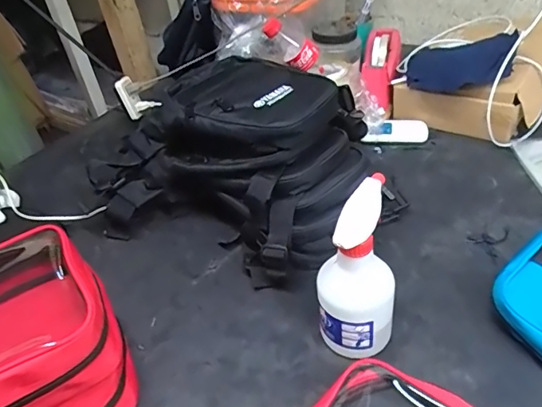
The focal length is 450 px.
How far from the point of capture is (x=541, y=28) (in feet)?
2.663

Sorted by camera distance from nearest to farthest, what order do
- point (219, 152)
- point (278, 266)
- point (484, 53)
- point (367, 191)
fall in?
point (367, 191)
point (278, 266)
point (219, 152)
point (484, 53)

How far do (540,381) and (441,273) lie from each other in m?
0.156

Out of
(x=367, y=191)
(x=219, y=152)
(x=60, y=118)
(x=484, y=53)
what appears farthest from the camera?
(x=60, y=118)

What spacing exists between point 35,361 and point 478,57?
0.757 metres

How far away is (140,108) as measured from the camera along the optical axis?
0.903 metres

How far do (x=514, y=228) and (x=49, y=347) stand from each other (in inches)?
22.57

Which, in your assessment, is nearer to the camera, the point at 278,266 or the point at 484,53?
the point at 278,266

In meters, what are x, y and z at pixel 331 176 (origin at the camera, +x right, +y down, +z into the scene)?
(0.078, -0.034, 0.582)

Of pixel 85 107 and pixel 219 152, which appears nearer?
pixel 219 152

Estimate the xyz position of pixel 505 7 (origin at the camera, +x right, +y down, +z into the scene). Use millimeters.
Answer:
(520, -434, 1008)

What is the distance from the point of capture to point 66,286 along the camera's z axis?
1.758 feet

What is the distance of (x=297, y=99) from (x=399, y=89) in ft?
1.071

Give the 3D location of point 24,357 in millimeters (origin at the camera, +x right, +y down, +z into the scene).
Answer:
(-199, 124, 367)

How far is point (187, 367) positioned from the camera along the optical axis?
508mm

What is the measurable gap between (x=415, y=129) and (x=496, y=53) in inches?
6.82

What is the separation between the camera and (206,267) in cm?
63.2

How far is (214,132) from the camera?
1.978ft

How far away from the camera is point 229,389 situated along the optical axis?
48.2 centimetres

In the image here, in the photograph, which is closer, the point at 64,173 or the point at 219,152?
the point at 219,152

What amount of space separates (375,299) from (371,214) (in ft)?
0.279

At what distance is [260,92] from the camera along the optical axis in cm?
59.3

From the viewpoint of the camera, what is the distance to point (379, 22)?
3.684ft
